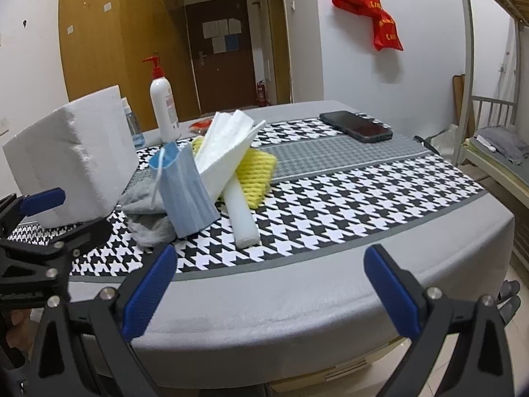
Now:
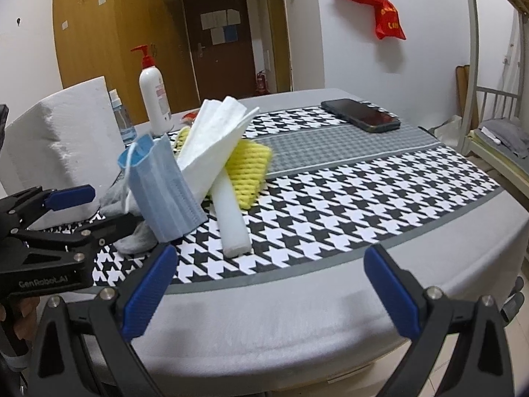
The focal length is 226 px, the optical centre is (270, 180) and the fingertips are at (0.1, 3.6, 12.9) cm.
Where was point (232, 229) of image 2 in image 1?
[243, 224]
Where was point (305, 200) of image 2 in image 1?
[305, 201]
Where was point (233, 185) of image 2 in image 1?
[242, 188]
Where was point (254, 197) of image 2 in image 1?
[260, 198]
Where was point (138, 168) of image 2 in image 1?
[167, 170]
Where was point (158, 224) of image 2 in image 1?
[179, 220]
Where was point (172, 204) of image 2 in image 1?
[191, 203]
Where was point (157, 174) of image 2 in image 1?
[181, 176]
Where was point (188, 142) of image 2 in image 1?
[202, 150]
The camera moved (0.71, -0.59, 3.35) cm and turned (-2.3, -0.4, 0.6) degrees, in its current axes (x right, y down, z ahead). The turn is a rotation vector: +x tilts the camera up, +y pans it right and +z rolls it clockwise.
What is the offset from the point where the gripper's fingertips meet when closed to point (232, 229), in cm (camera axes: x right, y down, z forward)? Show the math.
In image 1: (243, 224)
Lens distortion: small
Corrected for the turn = (243, 224) rotated by (2.3, 0.4, -0.6) degrees = (245, 215)
Disparity in y = 215 - 229 = -14 px
Pixels from centre = 215 - 180 = 35 px
Depth = (focal length * move down - pixels from centre * move ahead) / disparity = (226 * (-0.59) - 35 * 3.35) / (-14) = (-133.34 - 117.25) / (-14) = -250.59 / (-14) = 17.9 cm
Right of the camera = (x - centre x) * depth / focal length = (232 - 270) * 17.9 / 226 = -3.0 cm
Down from the camera = (y - centre y) * depth / focal length = (229 - 180) * 17.9 / 226 = 3.9 cm
From the fingertips = (right, down, depth) - fingertips = (-3.0, 3.9, 17.9) - (0.1, 3.6, 12.9) = (-3.1, 0.3, 5.0) cm
Is that point where the fingertips would close? no
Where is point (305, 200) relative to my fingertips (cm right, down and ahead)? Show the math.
In image 1: (305, 201)
Lens distortion: small
Corrected for the turn = (305, 201) rotated by (2.3, 0.4, -0.6) degrees = (307, 192)
Disparity in y = 192 - 200 = -8 px, too small to triangulate
Depth by eye ≈ 21.2 cm
Right of the camera = (x - centre x) * depth / focal length = (305 - 270) * 21.2 / 226 = 3.3 cm
Down from the camera = (y - centre y) * depth / focal length = (200 - 180) * 21.2 / 226 = 1.9 cm
From the fingertips = (right, down, depth) - fingertips = (3.3, 1.9, 21.2) - (0.1, 3.6, 12.9) = (3.2, -1.7, 8.3) cm
Is that point where the fingertips would close? no
